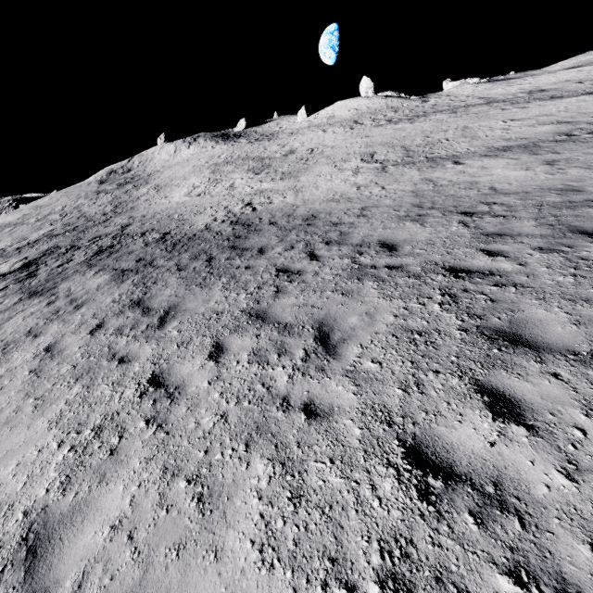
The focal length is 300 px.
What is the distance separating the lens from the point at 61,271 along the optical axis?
13.5 m

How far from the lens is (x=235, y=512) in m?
2.79

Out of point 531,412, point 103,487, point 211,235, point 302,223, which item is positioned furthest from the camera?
point 211,235

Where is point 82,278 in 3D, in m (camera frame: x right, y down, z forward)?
(-8.47, -0.71, 11.71)

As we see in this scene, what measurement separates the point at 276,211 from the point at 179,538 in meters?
14.5

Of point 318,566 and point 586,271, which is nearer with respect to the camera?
point 318,566

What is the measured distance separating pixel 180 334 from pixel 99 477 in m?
2.90

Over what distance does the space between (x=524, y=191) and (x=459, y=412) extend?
9.56m

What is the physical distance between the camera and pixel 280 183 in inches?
907

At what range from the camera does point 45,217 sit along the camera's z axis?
3478 centimetres

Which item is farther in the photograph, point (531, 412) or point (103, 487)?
point (103, 487)

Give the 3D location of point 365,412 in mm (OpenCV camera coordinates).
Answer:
(790, 1331, 3393)

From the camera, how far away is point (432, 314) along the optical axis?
15.4ft

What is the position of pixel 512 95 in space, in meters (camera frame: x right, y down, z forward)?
(20.07, -18.61, 27.50)

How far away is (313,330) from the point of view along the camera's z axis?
5098mm

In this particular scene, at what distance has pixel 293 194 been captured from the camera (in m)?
18.8

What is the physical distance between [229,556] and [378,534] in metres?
1.26

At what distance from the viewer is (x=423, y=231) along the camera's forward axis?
27.0ft

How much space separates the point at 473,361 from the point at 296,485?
2532 millimetres

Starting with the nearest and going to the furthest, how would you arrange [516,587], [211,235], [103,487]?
[516,587] < [103,487] < [211,235]

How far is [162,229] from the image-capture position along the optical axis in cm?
1811

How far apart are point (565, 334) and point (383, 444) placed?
2.79m

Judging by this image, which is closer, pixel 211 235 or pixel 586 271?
pixel 586 271
